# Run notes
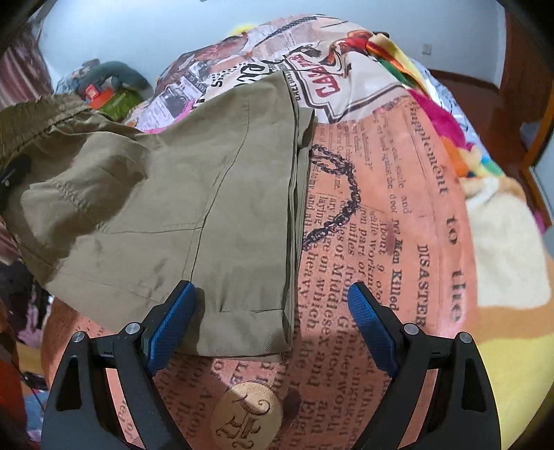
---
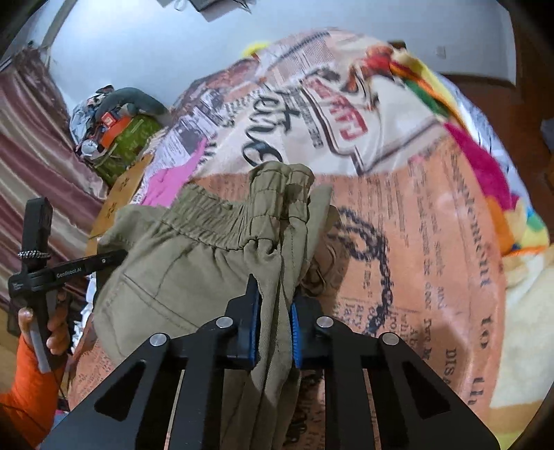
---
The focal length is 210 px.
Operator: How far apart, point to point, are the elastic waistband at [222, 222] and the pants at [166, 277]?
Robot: about 71 mm
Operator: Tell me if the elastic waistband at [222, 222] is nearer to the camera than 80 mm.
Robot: no
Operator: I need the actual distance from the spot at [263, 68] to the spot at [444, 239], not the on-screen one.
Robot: about 616 mm
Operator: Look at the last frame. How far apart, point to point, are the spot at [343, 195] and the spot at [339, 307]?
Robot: about 134 mm
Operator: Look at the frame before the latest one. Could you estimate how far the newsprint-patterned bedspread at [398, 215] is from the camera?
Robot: about 161 mm
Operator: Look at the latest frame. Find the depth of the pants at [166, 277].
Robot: about 166 mm
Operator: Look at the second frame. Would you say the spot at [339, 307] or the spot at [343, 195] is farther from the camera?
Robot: the spot at [343, 195]
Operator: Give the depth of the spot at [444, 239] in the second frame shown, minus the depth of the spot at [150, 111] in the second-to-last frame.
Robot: -393 mm
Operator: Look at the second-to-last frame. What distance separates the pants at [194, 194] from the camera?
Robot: about 172 mm
